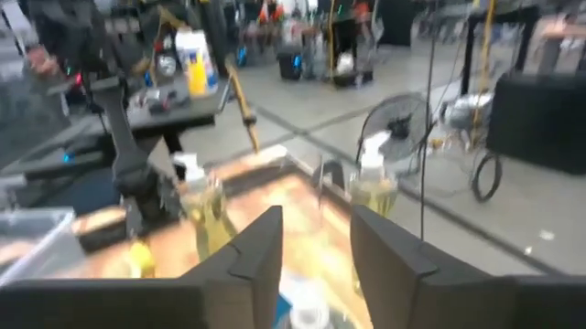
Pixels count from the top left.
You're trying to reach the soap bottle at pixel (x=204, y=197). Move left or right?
Left.
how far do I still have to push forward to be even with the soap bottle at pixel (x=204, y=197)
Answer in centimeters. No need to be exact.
27 cm.
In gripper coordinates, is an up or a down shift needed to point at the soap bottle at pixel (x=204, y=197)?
Down.
